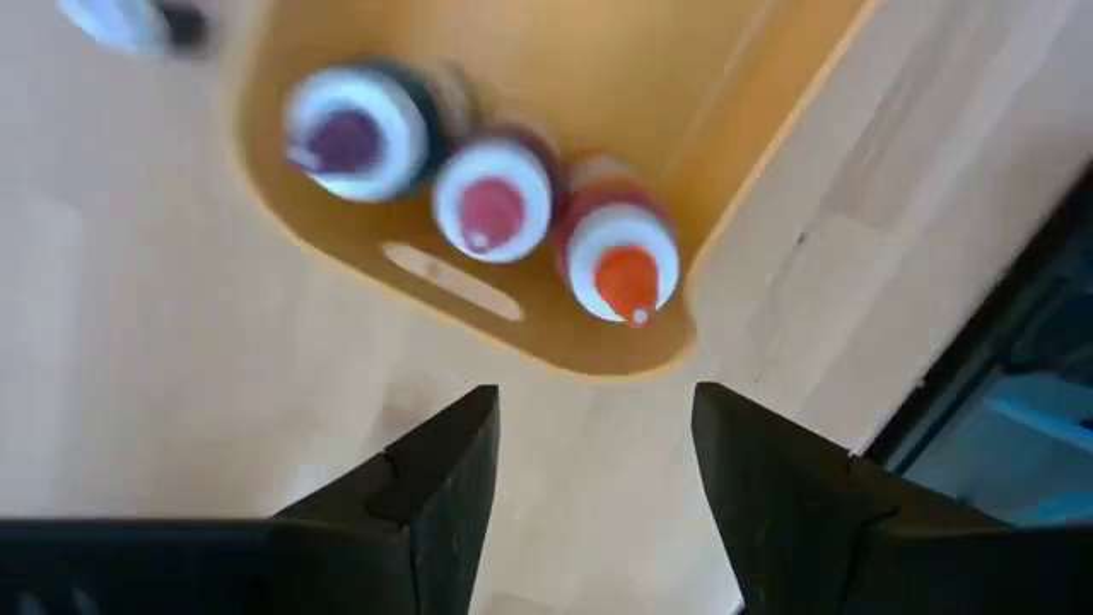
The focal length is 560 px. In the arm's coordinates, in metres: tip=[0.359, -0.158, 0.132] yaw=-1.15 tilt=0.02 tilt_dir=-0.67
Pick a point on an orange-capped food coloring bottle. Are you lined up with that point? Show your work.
Orange-capped food coloring bottle: at (612, 233)
Where the gripper would land: (569, 252)
Offset right in the picture ≈ 0.006 m
Offset up in the picture ≈ 0.028 m
Picture right, in the arm's axes = (cos(yaw), sin(yaw)) = (cos(-1.15), sin(-1.15)) = (0.408, -0.913)
Picture up, in the arm's axes = (-sin(yaw), cos(yaw)) = (0.913, 0.408)
Move = offset right × picture right + offset up × picture up = 0.006 × (0.408, -0.913) + 0.028 × (0.913, 0.408) = (0.028, 0.006) m
Target = tip + move = (0.359, -0.158) + (0.028, 0.006) = (0.387, -0.152) m
Distance to move = √(0.028² + 0.006²) = 0.029 m
Lined up (within 0.02 m)? 0.029 ≥ 0.02, so no
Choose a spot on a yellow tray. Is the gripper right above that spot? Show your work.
Yellow tray: at (670, 82)
Where the gripper would land: (569, 252)
Offset right in the picture ≈ 0.037 m
Offset up in the picture ≈ 0.068 m
Picture right, in the arm's axes = (cos(yaw), sin(yaw)) = (cos(-1.15), sin(-1.15)) = (0.408, -0.913)
Picture up, in the arm's axes = (-sin(yaw), cos(yaw)) = (0.913, 0.408)
Move = offset right × picture right + offset up × picture up = 0.037 × (0.408, -0.913) + 0.068 × (0.913, 0.408) = (0.077, -0.006) m
Target = tip + move = (0.359, -0.158) + (0.077, -0.006) = (0.436, -0.164) m
Distance to move = √(0.077² + (-0.006)²) = 0.077 m
Lined up (within 0.02 m)? 0.077 ≥ 0.02, so no
